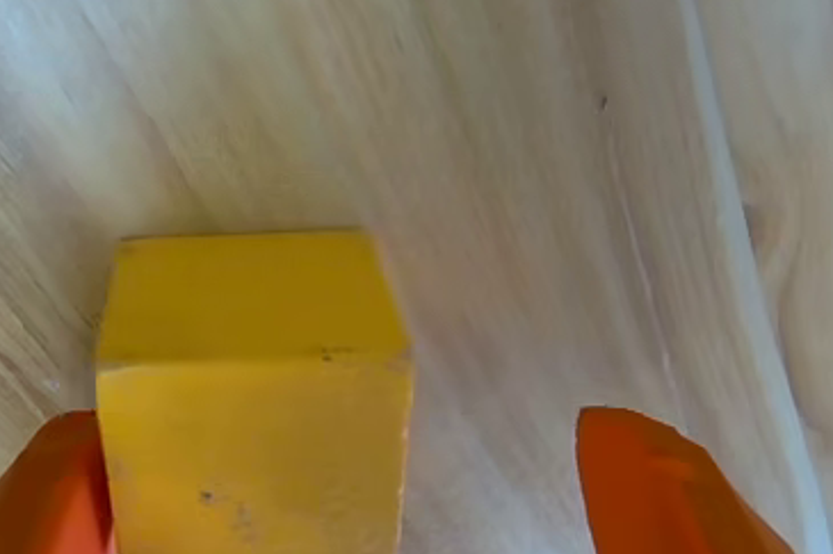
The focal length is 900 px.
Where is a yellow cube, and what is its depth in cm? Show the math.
Pixel: (252, 404)
Endpoints: (99, 416), (411, 402)
Size in pixels = sqrt((411 - 99)^2 + (416 - 402)^2) = 312 px
Actual size: about 3.9 cm
Depth = focal length * actual size / size in pixels = 900 * 3.9 / 312 = 11.2 cm
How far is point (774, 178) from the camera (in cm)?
14.5
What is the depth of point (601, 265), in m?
0.151
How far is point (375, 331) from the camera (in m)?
0.115
